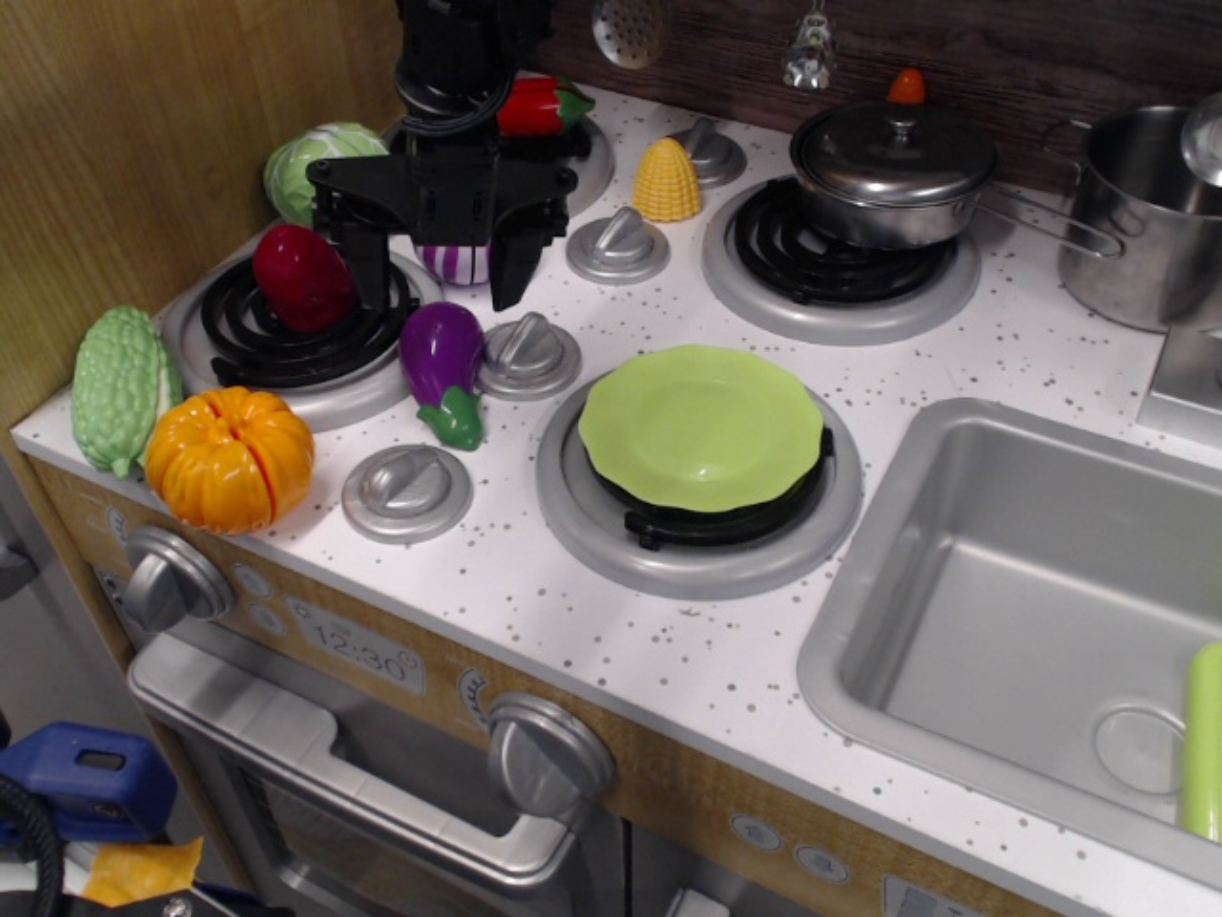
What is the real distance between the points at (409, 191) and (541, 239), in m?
0.056
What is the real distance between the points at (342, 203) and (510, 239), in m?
0.066
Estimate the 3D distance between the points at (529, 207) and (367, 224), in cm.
6.3
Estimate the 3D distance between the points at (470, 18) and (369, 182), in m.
0.085
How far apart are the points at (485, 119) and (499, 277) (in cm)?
10.1
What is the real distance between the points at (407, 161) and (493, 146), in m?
0.060
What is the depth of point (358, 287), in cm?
46.8
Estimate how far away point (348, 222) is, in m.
0.441
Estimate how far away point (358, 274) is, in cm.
46.1
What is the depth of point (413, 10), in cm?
38.1
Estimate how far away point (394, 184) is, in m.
0.436
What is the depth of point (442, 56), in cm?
39.0
